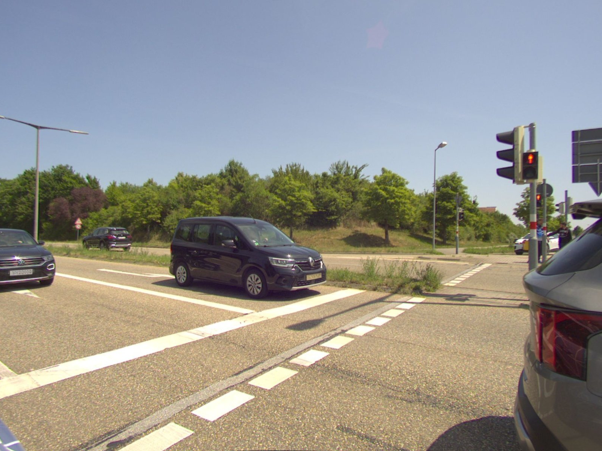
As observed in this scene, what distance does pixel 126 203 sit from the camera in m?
48.4

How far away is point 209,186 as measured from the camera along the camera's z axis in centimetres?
4575

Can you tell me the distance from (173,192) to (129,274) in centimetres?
3636

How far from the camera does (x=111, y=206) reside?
56997mm

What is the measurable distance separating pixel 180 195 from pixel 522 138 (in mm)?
43687

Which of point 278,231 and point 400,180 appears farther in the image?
point 400,180

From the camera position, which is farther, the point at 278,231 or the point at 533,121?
the point at 278,231

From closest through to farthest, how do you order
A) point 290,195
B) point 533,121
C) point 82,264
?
1. point 533,121
2. point 82,264
3. point 290,195

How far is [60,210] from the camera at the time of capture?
54675 mm

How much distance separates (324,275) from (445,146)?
68.6 ft

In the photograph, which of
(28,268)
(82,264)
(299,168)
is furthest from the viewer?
(299,168)

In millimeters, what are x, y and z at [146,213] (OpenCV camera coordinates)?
(-17699, -1357, 41987)

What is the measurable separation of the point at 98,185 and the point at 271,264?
62477mm

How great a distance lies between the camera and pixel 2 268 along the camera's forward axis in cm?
865

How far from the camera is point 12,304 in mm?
7277

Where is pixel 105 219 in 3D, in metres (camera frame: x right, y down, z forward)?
(-28.27, -0.79, 52.69)

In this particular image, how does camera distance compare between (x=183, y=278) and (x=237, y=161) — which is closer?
(x=183, y=278)

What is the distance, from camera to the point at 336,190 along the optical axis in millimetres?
41544

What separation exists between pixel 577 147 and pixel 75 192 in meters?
60.7

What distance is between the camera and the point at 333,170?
4803 centimetres

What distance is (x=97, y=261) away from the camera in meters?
17.5

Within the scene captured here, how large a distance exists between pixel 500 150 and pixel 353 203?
34281 millimetres

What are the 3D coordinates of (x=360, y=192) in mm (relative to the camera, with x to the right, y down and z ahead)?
(6759, -3637, 43139)
